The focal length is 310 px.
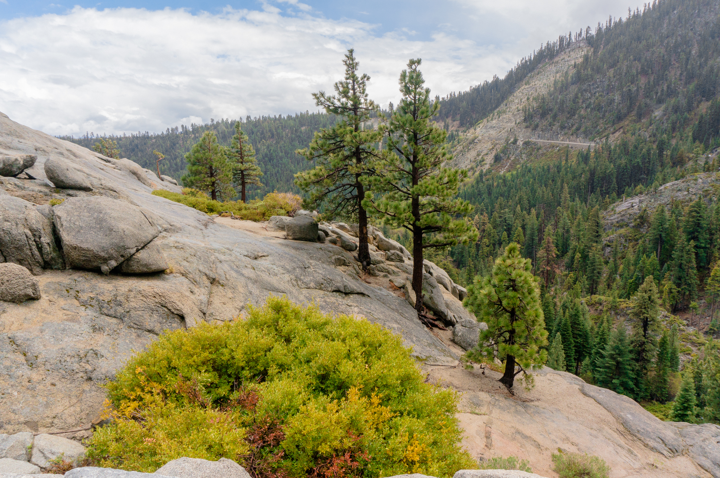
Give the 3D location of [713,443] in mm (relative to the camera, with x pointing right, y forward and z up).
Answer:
(11679, 10297, -6761)

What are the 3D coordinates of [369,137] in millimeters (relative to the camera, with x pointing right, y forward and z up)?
(478, 15961, 5182)

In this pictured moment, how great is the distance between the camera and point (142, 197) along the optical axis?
1403 cm

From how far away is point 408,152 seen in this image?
52.7ft

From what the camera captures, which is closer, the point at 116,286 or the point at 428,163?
the point at 116,286

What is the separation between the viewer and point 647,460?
9484 mm

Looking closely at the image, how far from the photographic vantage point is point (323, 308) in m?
12.5

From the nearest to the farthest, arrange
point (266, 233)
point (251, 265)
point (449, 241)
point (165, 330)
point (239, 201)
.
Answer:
point (165, 330), point (251, 265), point (449, 241), point (266, 233), point (239, 201)

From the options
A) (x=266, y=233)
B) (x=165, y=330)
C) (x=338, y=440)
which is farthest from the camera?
(x=266, y=233)

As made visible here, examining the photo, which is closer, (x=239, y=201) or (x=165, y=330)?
(x=165, y=330)

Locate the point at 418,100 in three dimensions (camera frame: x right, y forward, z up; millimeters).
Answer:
(2904, 15539, 6905)

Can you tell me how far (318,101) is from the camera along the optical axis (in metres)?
16.4

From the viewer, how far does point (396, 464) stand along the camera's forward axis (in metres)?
4.69

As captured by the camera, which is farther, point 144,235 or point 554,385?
point 554,385

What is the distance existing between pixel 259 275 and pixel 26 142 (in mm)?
13385

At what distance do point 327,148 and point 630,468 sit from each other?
17.0m

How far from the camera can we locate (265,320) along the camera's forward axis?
693 cm

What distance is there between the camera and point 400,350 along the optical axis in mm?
7086

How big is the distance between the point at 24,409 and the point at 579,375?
5892 centimetres

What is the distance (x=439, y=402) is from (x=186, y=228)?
11.4 meters

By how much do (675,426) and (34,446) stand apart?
18226mm

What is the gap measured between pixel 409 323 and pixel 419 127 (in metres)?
9.43

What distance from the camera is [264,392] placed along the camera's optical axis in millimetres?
4957
